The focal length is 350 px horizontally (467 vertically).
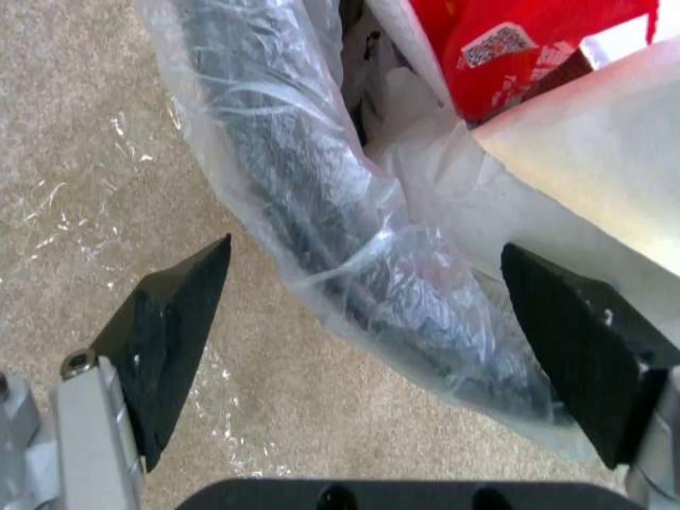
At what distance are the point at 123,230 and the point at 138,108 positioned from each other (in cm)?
8.6

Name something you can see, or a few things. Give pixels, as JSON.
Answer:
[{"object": "clear bag", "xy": [369, 234]}, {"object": "red wrapper", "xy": [539, 49]}]

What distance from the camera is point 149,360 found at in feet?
0.29

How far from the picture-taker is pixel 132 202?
31.7 centimetres

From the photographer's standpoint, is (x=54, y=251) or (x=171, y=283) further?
(x=54, y=251)

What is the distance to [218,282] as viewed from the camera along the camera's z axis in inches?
5.09

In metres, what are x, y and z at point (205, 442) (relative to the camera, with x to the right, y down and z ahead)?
(-0.125, 0.133, 0.324)

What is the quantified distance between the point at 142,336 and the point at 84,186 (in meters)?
0.30

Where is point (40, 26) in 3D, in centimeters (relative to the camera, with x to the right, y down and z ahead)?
(-27.0, -15.5, 30.9)

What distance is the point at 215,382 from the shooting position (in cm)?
32.5

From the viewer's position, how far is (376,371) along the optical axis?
0.34 metres

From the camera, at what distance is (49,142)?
31.0 centimetres

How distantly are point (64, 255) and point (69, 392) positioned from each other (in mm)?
305

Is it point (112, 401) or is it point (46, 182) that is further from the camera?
point (46, 182)

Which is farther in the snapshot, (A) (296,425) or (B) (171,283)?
(A) (296,425)

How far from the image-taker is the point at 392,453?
0.34m

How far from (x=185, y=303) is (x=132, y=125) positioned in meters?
0.28

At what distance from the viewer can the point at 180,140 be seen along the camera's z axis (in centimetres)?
32.2
